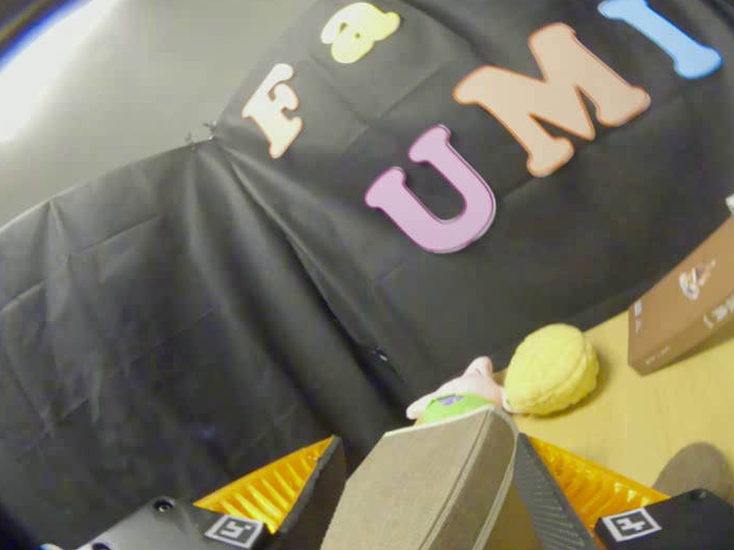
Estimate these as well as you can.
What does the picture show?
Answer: A gripper holds a boxy brownish-grey object near a table with soft toys and a brown box, in front of a black sheet decorated with colourful letters.
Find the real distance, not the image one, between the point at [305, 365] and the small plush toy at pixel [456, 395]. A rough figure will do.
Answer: 54 cm
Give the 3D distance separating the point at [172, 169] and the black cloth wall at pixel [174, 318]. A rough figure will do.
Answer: 70 cm
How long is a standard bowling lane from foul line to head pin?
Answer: It is 60 feet, or about 18.3 metres, long.
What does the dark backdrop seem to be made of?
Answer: It seems to be made of black fabric or sheeting.
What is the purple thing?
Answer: A letter U
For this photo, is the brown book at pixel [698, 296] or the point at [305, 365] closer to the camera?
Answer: the brown book at pixel [698, 296]
